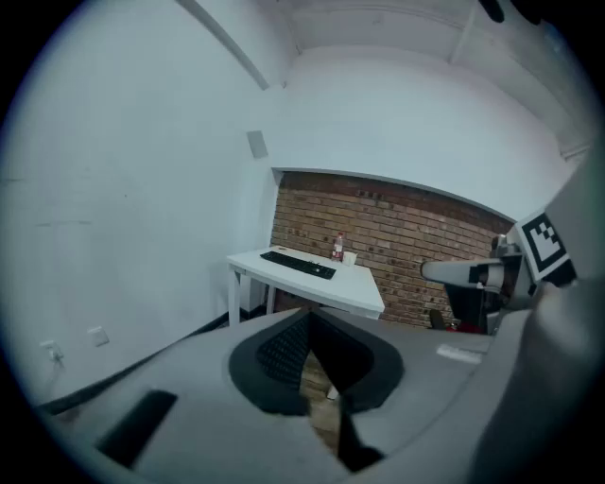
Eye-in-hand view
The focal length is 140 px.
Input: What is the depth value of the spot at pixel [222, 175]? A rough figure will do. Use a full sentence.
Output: Looking through the camera, the spot at pixel [222, 175] is about 84 centimeters away.
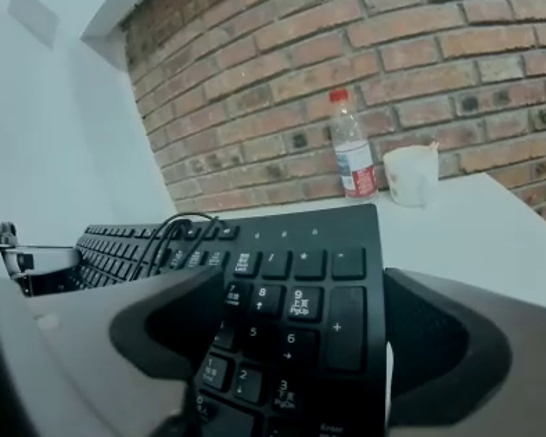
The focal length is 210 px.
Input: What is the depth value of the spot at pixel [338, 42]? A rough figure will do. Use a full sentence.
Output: Looking through the camera, the spot at pixel [338, 42] is about 30 centimeters away.
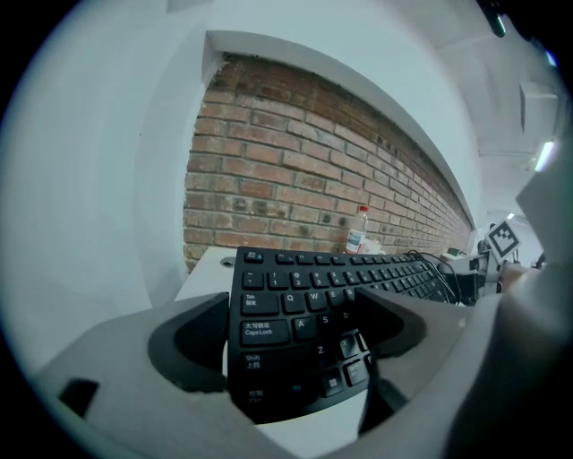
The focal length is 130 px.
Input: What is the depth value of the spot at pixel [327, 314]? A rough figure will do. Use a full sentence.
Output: Looking through the camera, the spot at pixel [327, 314] is about 9 centimeters away.
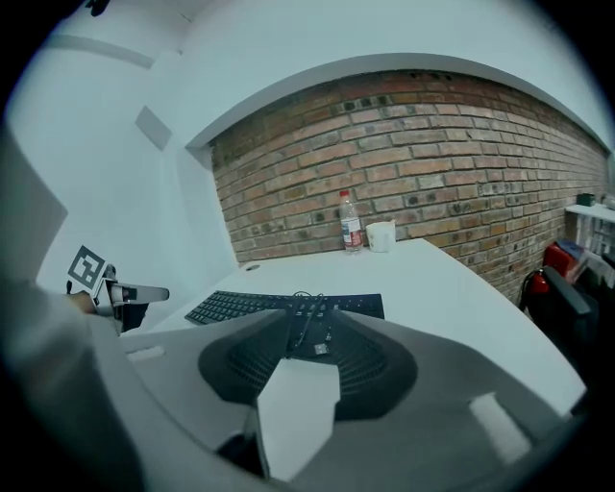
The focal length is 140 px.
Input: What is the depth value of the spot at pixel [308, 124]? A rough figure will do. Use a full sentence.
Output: Looking through the camera, the spot at pixel [308, 124] is about 49 centimeters away.
